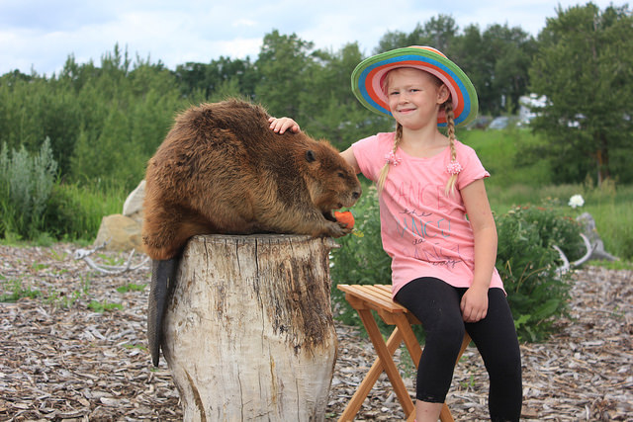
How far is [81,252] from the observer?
19.7 feet

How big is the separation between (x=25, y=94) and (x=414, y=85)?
12354 millimetres

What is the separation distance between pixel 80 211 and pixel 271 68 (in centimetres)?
1046

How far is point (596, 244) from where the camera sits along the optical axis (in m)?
8.36

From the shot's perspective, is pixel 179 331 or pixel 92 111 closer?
pixel 179 331

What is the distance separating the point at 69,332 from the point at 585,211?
11160 mm

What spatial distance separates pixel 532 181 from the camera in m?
20.4

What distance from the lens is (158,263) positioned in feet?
8.37

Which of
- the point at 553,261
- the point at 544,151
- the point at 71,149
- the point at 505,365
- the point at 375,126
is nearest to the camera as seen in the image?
the point at 505,365

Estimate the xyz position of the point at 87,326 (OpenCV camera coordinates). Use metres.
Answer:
(-1.65, 0.84, 4.09)

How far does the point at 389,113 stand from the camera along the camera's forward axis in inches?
119

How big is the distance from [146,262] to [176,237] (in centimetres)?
416

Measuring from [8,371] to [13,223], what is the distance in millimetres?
5616

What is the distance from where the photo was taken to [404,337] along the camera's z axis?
2500 millimetres

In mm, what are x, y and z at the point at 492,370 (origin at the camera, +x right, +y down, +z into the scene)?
(746, 677, 2404)

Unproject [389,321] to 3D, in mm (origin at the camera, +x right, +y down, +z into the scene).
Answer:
(322, 491, 2504)

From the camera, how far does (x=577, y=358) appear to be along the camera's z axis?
13.4ft

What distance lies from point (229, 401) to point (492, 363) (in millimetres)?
1131

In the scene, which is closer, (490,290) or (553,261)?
(490,290)

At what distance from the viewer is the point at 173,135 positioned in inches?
101

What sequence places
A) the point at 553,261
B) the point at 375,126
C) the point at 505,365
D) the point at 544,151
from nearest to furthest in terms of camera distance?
1. the point at 505,365
2. the point at 553,261
3. the point at 375,126
4. the point at 544,151

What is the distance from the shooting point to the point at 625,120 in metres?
18.5

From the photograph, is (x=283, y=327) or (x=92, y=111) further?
(x=92, y=111)
